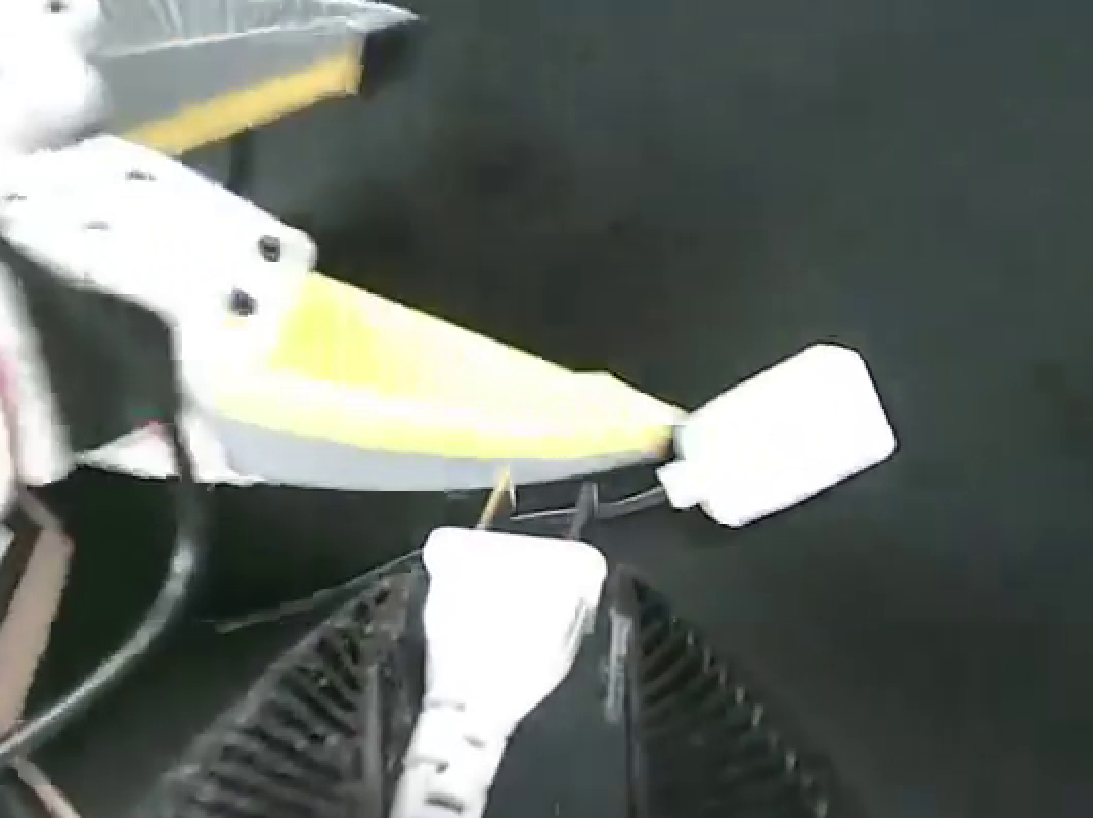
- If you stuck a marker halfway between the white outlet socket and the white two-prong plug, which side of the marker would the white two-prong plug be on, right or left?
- Left.
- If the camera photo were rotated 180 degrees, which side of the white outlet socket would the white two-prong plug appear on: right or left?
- Right.
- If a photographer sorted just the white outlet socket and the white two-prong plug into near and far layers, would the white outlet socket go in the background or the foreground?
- The background.
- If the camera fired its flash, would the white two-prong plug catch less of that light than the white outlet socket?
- No.
